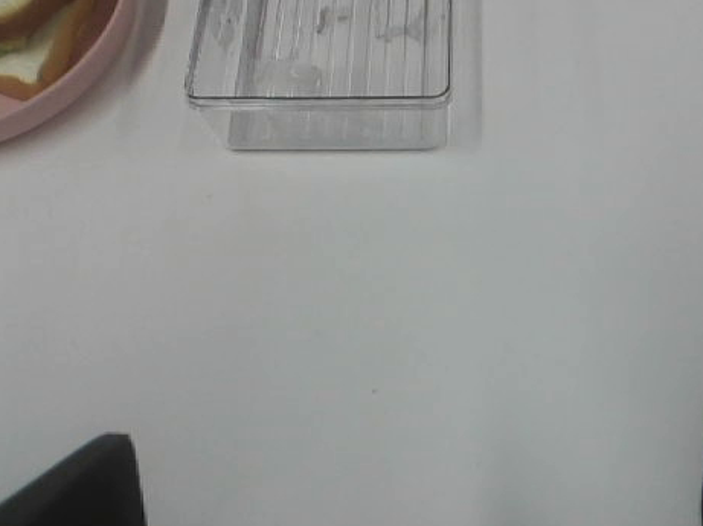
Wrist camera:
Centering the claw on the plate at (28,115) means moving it 0.196 metres left and 0.006 metres up.
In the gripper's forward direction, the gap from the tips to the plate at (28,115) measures 0.317 metres.
